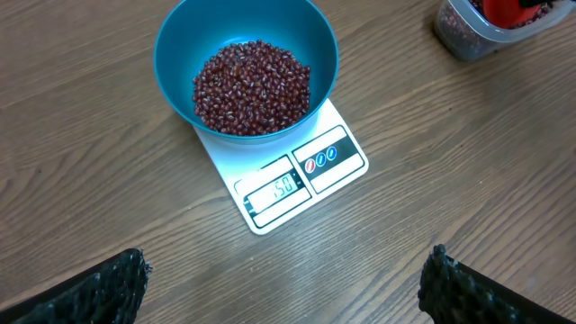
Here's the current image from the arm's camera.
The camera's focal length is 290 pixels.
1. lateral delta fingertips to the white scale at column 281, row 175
0.3 inches left.
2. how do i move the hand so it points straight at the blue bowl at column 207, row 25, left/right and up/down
3.4 inches left / 2.6 inches up.
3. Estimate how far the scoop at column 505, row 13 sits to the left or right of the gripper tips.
10.3 inches right.
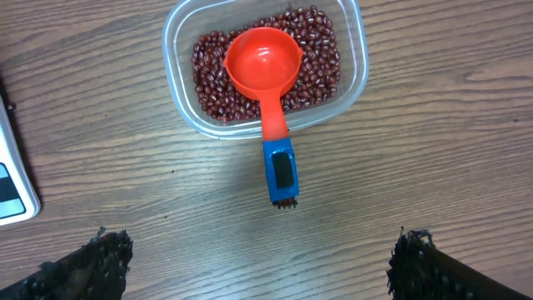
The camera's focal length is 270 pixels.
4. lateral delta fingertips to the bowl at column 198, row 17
2.2 inches left.
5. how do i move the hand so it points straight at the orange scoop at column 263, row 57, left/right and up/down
0.1 inches left / 1.7 inches up.
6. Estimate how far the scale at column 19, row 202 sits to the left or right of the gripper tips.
9.7 inches left.
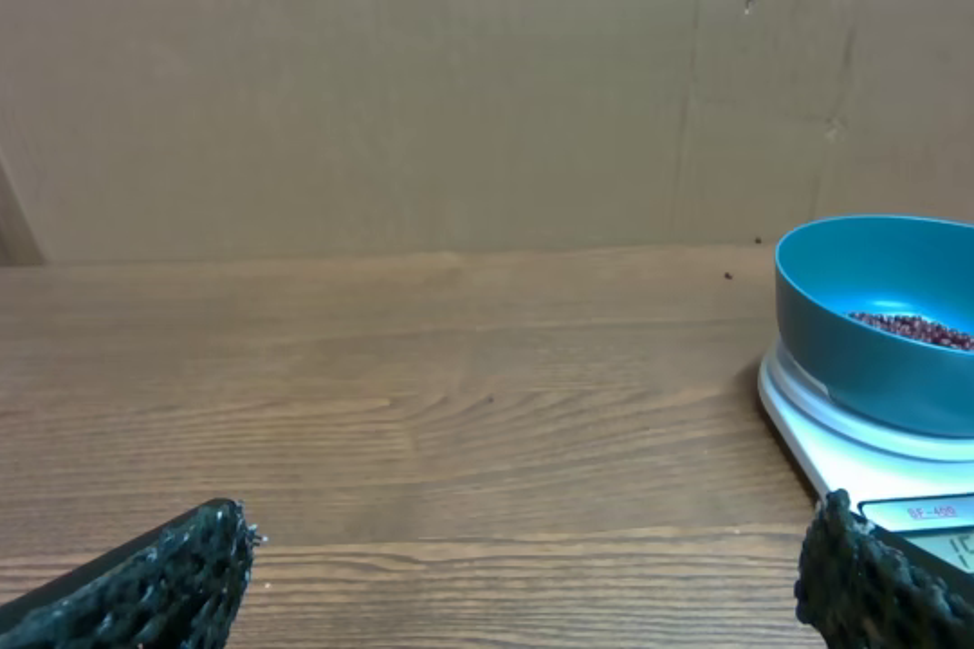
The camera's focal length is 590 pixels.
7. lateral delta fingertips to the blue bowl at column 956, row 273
10.7 inches right.
